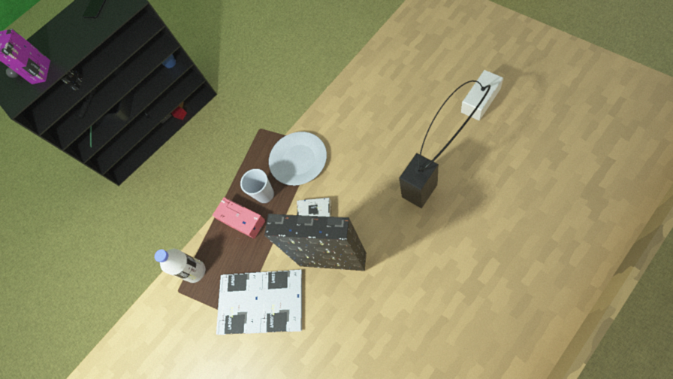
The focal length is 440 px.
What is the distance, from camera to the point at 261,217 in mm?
1256

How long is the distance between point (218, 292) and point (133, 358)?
0.935ft

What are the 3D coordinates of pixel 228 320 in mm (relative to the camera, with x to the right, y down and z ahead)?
(-287, 349, 1176)

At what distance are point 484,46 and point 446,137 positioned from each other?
341mm

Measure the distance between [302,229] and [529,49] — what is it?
0.928 metres

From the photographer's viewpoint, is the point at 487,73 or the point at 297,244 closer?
the point at 297,244

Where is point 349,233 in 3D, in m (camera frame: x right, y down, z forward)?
(0.028, 0.094, 0.940)

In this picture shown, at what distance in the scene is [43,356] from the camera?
6.649ft

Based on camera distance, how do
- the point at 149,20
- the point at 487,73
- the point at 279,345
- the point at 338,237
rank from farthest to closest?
the point at 149,20
the point at 487,73
the point at 279,345
the point at 338,237

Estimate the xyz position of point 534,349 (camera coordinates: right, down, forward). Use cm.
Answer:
(46.1, 37.2, 102.7)

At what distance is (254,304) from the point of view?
1180 mm

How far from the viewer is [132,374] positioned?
118.3 cm

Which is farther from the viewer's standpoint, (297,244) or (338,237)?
(297,244)

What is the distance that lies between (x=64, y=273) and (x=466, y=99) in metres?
2.055

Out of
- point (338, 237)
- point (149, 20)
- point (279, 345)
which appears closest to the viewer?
point (338, 237)

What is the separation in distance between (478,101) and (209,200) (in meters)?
1.428

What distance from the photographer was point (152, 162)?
233.9 centimetres

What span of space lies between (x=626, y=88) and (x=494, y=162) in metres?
0.427

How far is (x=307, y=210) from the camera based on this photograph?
1242 mm

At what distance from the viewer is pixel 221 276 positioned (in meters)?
1.229

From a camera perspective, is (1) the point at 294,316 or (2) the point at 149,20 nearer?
(1) the point at 294,316

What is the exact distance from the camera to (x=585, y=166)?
3.841 feet

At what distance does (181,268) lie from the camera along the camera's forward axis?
1147mm
